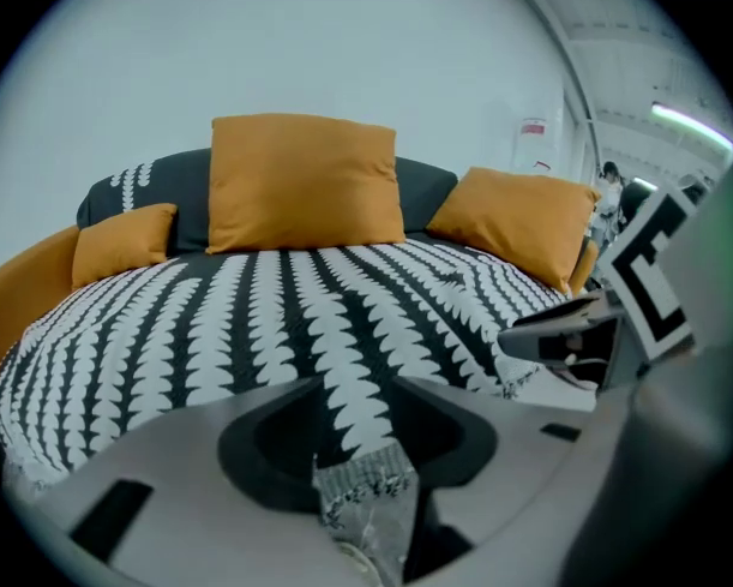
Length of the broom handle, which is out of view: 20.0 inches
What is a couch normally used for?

It is normally used for sitting or lounging on.

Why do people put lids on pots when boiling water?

A lid traps heat so the water boils faster.

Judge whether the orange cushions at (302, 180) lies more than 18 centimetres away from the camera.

Yes

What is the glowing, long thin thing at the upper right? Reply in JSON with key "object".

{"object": "ceiling light"}

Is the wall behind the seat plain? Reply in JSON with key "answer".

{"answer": "yes"}

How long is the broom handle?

20.0 inches

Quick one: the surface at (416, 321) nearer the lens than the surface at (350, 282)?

Yes

